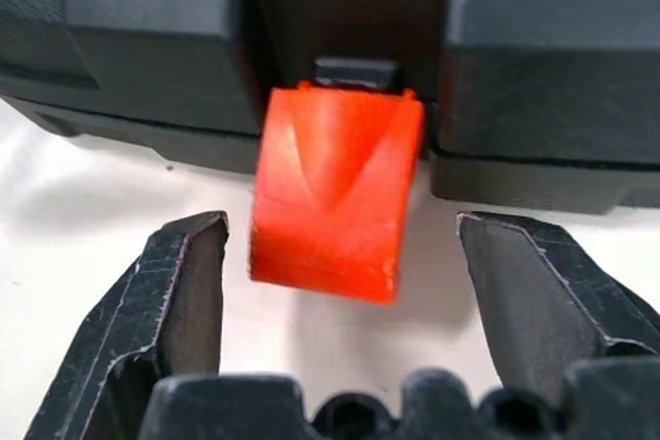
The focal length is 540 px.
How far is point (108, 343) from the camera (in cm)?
6.4
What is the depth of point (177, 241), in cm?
8.8
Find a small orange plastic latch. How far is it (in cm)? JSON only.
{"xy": [338, 153], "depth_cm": 9.6}
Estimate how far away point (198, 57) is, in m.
0.099
